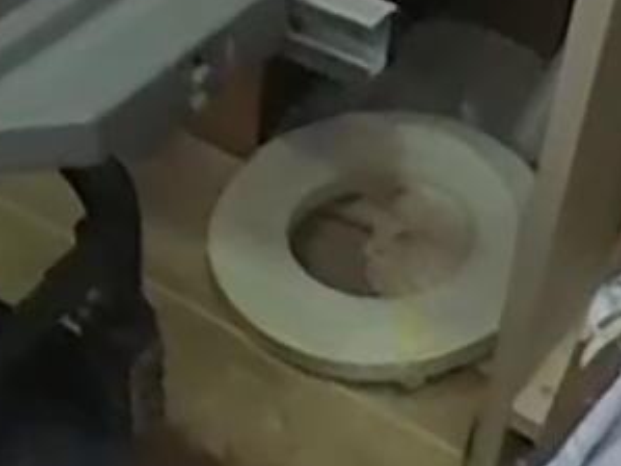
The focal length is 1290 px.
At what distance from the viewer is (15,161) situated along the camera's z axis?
0.501 m

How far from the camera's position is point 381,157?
46.39 inches

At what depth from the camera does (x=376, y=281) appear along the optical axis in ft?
3.556

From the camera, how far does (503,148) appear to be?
1.159 meters

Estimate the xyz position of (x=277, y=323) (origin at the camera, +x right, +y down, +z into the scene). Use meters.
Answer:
(-0.026, 0.071, 1.011)

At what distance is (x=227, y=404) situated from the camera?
964 mm

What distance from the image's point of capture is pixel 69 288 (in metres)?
0.635

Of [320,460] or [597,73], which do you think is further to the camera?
[320,460]

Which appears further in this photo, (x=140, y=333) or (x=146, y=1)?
(x=140, y=333)

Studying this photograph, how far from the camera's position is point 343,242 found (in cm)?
114.6

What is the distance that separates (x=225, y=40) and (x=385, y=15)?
78mm

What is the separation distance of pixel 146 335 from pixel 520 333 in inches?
10.30

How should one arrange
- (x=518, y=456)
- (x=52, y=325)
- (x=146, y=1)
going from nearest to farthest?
(x=146, y=1) < (x=52, y=325) < (x=518, y=456)

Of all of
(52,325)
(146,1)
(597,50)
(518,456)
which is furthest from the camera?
(518,456)

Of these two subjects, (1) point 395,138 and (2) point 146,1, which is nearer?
(2) point 146,1

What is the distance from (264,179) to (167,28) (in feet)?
1.892

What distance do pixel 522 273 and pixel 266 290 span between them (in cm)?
29.2

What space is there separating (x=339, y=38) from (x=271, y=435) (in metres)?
0.430

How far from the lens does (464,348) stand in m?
1.010

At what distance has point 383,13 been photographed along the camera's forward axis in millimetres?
600

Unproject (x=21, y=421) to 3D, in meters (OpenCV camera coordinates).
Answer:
(-0.155, 0.101, 0.692)

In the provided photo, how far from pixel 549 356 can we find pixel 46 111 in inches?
17.88

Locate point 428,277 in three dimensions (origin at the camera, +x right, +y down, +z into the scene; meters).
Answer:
(0.098, 0.037, 1.073)
